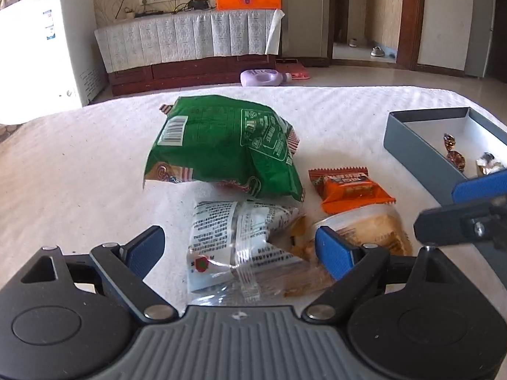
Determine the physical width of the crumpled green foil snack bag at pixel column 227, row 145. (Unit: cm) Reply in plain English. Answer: The crumpled green foil snack bag at pixel column 227, row 145 measures 7.0 centimeters across.
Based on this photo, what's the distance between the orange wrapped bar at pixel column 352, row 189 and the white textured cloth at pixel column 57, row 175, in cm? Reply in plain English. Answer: Taking depth into account, the orange wrapped bar at pixel column 352, row 189 and the white textured cloth at pixel column 57, row 175 are 30.2 centimeters apart.
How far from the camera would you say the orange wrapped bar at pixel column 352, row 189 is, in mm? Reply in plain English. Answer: The estimated depth of the orange wrapped bar at pixel column 352, row 189 from the camera is 188 millimeters.
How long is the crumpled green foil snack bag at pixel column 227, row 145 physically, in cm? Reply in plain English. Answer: The actual length of the crumpled green foil snack bag at pixel column 227, row 145 is close to 10.0 centimeters.
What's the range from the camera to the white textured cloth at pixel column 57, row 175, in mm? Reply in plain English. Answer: The white textured cloth at pixel column 57, row 175 sits 266 millimeters from the camera.
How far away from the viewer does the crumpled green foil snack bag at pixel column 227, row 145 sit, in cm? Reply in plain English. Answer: Measured from the camera, the crumpled green foil snack bag at pixel column 227, row 145 is 19.1 centimeters away.
